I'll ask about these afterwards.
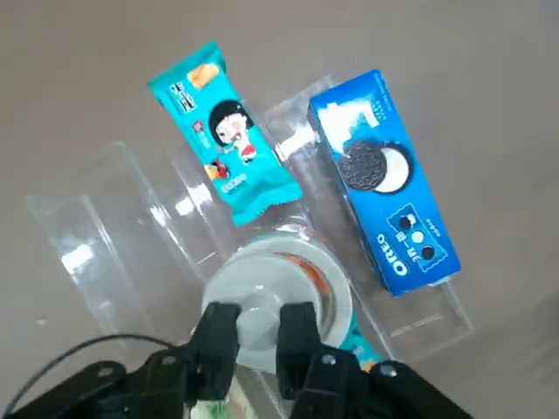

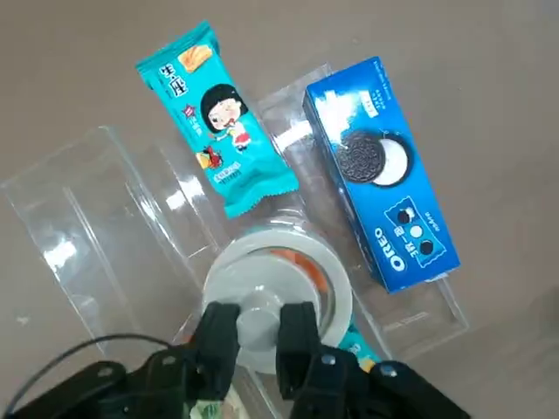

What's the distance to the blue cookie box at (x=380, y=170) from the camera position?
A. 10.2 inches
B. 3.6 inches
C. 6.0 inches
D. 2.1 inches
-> A. 10.2 inches
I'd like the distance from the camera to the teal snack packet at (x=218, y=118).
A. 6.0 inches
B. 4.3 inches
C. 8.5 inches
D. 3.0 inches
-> C. 8.5 inches
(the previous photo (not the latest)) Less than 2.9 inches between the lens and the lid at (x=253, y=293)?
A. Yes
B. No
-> B. No
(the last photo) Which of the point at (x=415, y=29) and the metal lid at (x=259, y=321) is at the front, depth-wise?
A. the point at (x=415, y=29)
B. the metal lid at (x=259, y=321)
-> B. the metal lid at (x=259, y=321)
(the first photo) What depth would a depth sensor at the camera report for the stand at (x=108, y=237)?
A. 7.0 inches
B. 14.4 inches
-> B. 14.4 inches
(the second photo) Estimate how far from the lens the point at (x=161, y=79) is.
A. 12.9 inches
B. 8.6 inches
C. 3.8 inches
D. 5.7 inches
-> B. 8.6 inches
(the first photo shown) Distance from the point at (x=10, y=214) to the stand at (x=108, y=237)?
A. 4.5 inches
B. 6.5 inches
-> A. 4.5 inches
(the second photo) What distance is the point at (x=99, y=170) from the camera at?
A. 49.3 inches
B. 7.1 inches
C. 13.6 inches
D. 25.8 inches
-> C. 13.6 inches
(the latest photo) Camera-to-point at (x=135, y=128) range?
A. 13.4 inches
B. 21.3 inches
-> A. 13.4 inches
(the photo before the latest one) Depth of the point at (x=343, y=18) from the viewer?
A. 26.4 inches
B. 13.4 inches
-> B. 13.4 inches
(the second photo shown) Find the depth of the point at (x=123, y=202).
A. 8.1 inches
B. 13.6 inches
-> B. 13.6 inches
